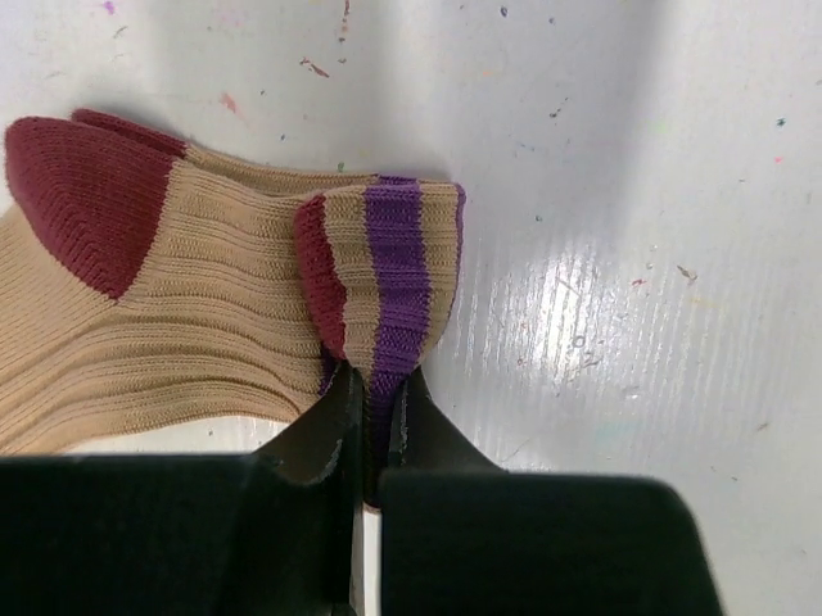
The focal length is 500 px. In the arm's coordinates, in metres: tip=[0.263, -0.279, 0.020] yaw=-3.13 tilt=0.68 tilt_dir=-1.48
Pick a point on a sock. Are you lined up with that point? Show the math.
Sock: at (152, 304)
Going straight down, the gripper lands at: (393, 358)
Error right in the image ≈ -0.065 m
Error up in the image ≈ 0.021 m
Image right, in the arm's axes = (cos(yaw), sin(yaw)) = (cos(-3.13), sin(-3.13)) = (-1.000, -0.012)
Image up, in the arm's axes = (-sin(yaw), cos(yaw)) = (0.012, -1.000)
Move = error right × image right + error up × image up = -0.065 × (-1.000, -0.012) + 0.021 × (0.012, -1.000) = (0.065, -0.020) m
Target = tip + move = (0.263, -0.279) + (0.065, -0.020) = (0.328, -0.299) m
Distance to move = √(0.065² + (-0.020)²) = 0.068 m
Lined up (within 0.02 m)? 0.068 ≥ 0.02, so no
